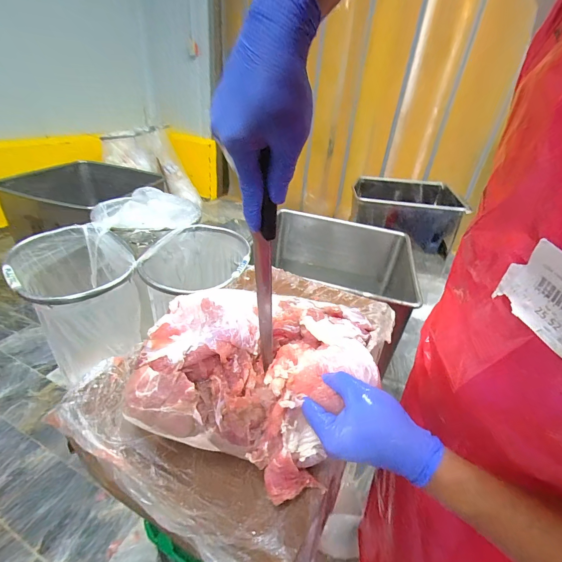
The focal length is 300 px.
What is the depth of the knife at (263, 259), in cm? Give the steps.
Opposite edges: (268, 148), (263, 368)
Actual size across the view ≈ 25.4 cm
Size in pixels = √((268 - 263)² + (368 - 148)²) = 220 px
Distance = focal length × actual size / size in pixels = 300 × 25.4 / 220 = 34.6 cm
